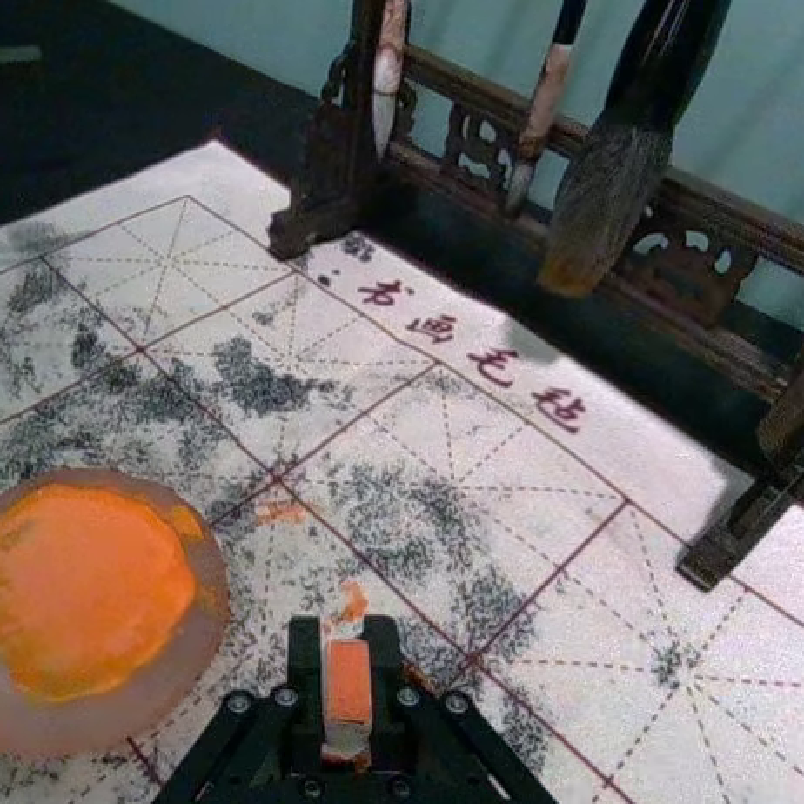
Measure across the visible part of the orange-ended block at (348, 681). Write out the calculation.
True span ≈ 1.6 cm
Edge pixels: (348, 641), (348, 723)
Span in the image = 723 - 641 = 82 px
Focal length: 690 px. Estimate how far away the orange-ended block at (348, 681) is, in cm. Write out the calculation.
Depth = focal length · true span / span in the image = 690 · 1.6 / 82 = 13.5 cm
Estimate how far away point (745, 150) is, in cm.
32.9
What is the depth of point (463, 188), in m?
0.312
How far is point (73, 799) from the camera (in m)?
0.198
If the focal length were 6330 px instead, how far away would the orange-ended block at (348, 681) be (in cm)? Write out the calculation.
Depth = focal length · true span / span in the image = 6330 · 1.6 / 82 = 123.5 cm
